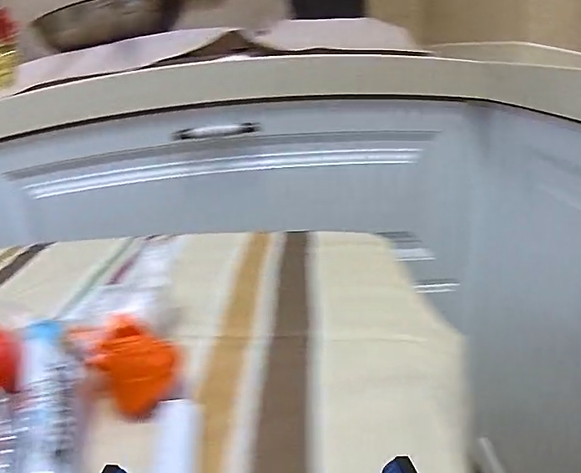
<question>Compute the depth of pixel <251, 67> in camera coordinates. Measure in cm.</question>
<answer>I'd estimate 69.0 centimeters.</answer>
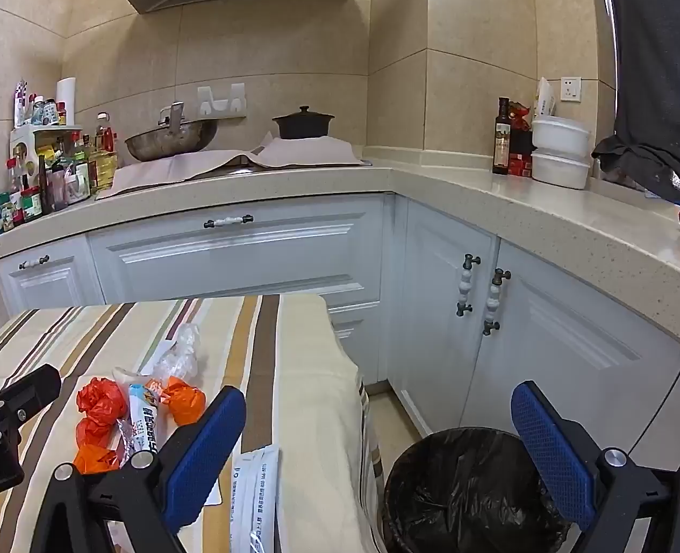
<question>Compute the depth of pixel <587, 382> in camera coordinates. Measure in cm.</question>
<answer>I'd estimate 31.6 centimeters.</answer>
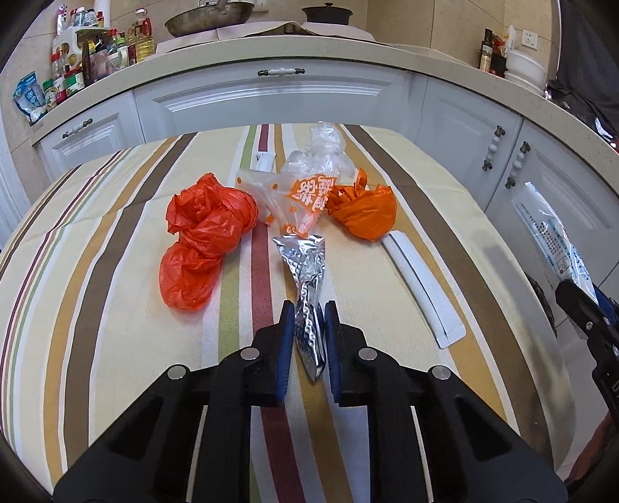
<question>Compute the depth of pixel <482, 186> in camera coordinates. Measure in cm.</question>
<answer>I'd estimate 46.0 centimeters.</answer>
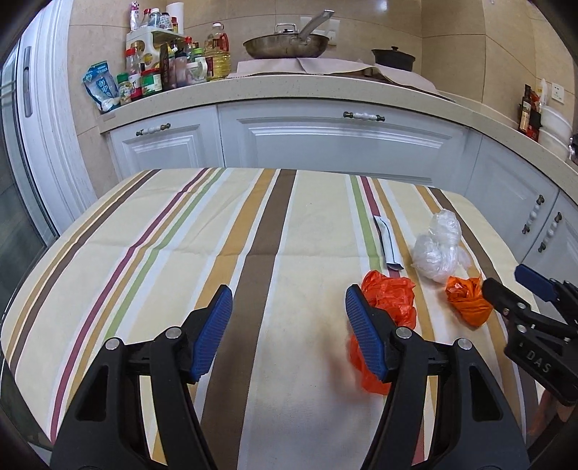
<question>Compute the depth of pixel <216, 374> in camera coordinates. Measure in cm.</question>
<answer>I'd estimate 13.3 centimeters.</answer>
